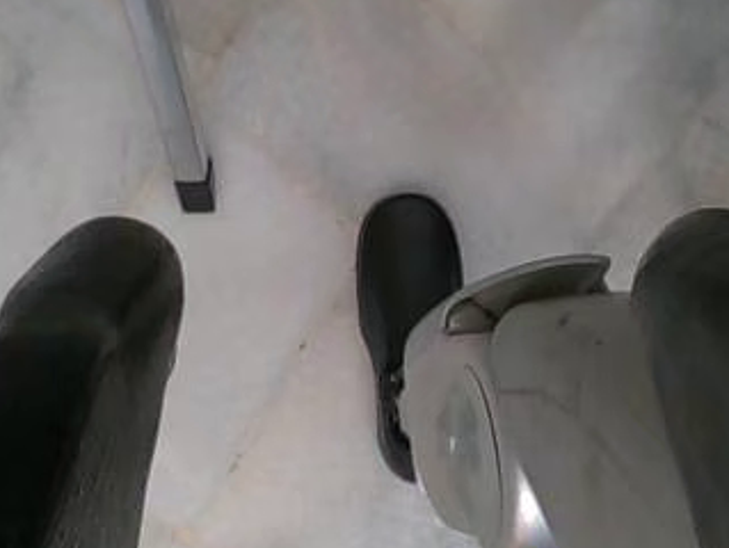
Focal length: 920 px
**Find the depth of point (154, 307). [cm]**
Somewhere near 9.0 centimeters.

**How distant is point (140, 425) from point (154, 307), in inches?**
Around 0.5 inches, point to point.

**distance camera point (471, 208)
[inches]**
That's 24.7 inches.

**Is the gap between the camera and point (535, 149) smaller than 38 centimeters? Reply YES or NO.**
NO

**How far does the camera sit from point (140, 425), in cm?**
8.5 centimeters.

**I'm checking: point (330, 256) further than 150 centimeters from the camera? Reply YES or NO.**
NO

